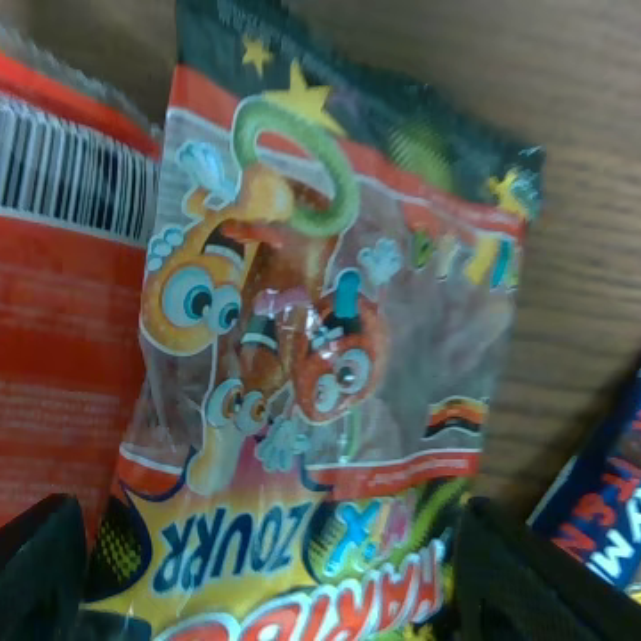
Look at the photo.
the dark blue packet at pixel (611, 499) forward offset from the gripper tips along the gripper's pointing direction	5.1cm
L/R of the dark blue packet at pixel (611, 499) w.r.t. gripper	right
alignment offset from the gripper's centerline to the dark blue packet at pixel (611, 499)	right 9.6cm; down 4.2cm
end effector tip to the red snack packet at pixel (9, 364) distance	4.9cm
